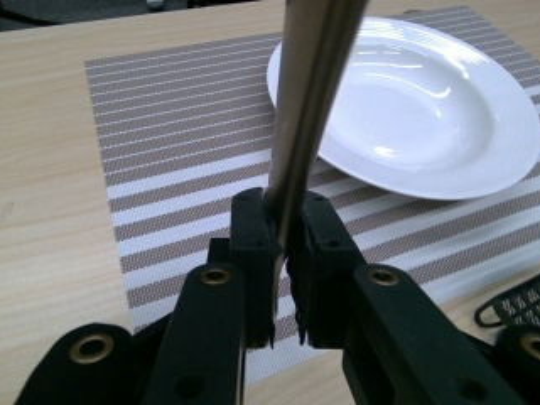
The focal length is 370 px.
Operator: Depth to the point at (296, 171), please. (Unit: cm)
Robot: 7.9 cm
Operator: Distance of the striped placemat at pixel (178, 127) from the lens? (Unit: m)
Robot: 0.288 m
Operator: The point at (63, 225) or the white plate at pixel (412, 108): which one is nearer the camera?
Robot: The point at (63, 225)
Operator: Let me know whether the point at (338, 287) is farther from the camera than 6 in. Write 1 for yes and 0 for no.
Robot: 0
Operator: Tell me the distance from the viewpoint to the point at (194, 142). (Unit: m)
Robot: 0.281 m
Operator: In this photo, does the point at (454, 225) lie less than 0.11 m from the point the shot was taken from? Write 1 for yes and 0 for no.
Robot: 0
